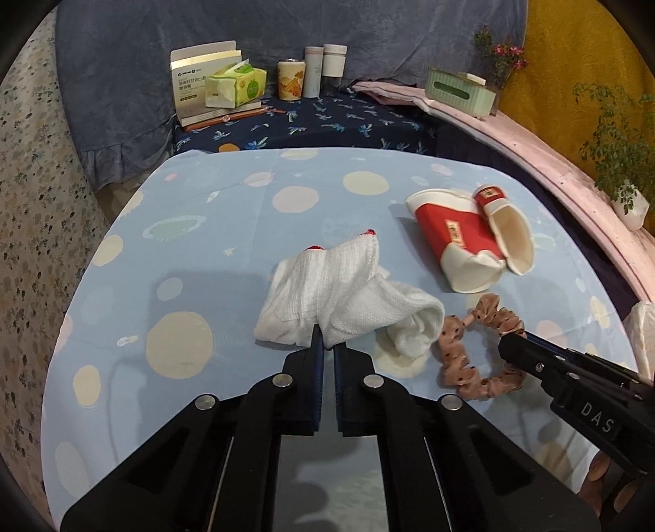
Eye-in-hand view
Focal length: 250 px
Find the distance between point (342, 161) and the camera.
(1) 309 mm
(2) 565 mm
1
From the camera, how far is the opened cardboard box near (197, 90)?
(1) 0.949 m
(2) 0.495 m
2
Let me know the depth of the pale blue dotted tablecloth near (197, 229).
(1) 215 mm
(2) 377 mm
1
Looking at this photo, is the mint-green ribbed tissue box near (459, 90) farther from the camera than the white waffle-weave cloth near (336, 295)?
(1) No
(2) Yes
2
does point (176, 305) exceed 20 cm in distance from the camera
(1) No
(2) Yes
1
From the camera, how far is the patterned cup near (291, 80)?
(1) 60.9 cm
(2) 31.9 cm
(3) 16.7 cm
1
